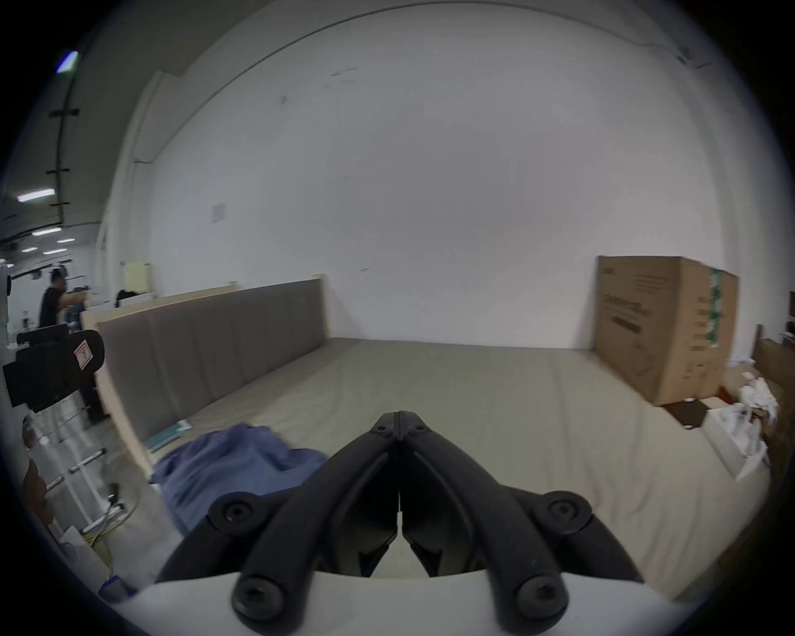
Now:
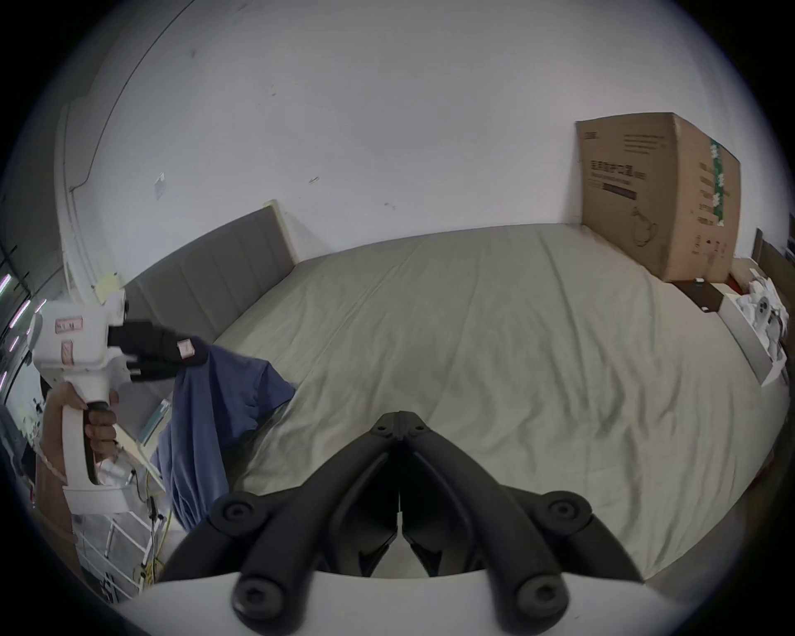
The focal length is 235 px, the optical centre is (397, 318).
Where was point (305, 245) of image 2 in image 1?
[340, 324]
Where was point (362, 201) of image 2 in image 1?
[403, 301]
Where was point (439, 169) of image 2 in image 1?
[476, 288]
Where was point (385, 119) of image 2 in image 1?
[439, 232]
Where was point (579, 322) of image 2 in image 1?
[572, 442]
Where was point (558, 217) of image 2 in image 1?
[571, 343]
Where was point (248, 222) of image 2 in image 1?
[298, 289]
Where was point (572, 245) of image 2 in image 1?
[578, 372]
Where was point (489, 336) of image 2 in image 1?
[500, 448]
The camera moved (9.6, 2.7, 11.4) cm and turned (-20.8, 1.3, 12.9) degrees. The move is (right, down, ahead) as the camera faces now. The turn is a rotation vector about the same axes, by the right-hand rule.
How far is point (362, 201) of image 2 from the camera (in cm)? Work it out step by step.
In image 1: (403, 301)
Lens distortion: too large to triangulate
Depth ≈ 101.1 cm
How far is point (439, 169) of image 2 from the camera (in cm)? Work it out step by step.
In image 1: (476, 288)
Lens distortion: too large to triangulate
Depth ≈ 87.1 cm
